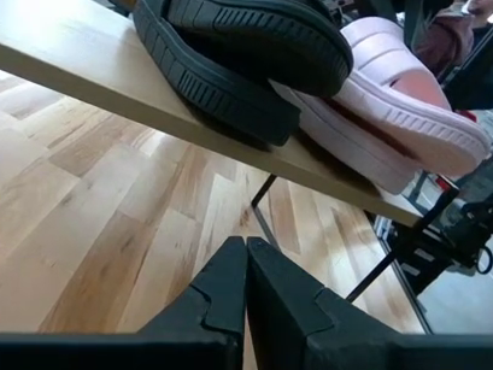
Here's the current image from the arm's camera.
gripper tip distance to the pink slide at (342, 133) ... 18.2 centimetres
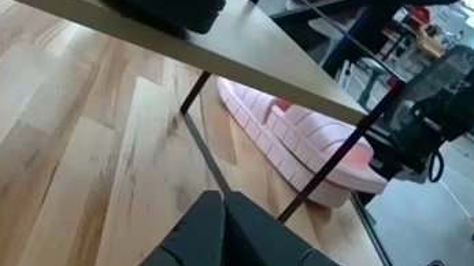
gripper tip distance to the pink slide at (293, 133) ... 42.4 centimetres
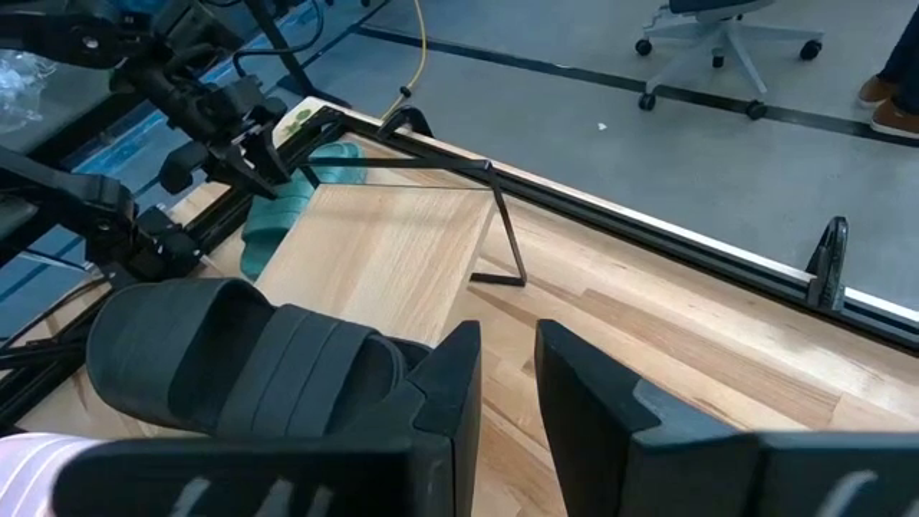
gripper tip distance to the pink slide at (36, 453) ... 29.5 centimetres
